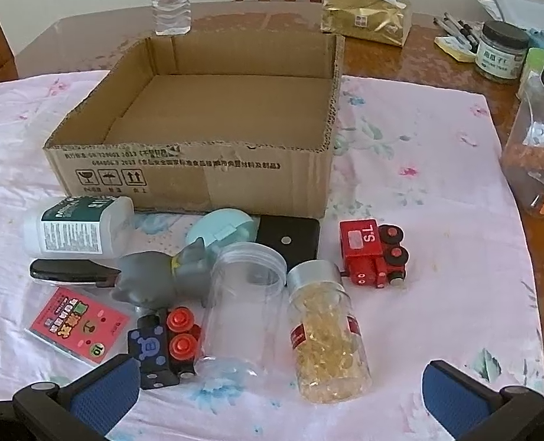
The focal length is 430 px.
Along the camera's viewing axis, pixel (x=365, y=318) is 31 cm out.
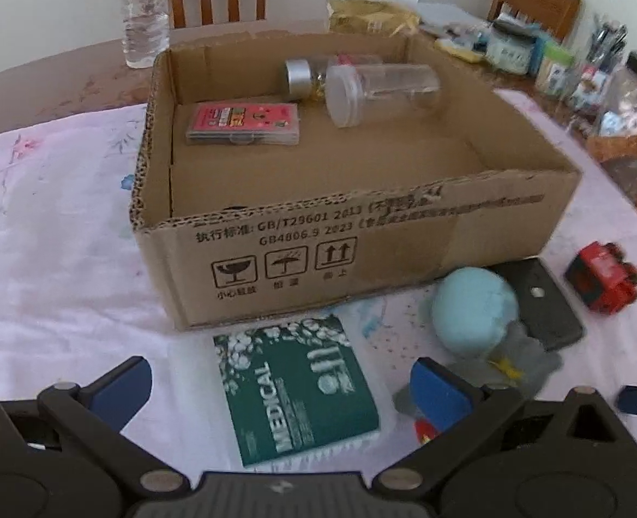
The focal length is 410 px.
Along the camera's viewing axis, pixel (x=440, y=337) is 21 cm out.
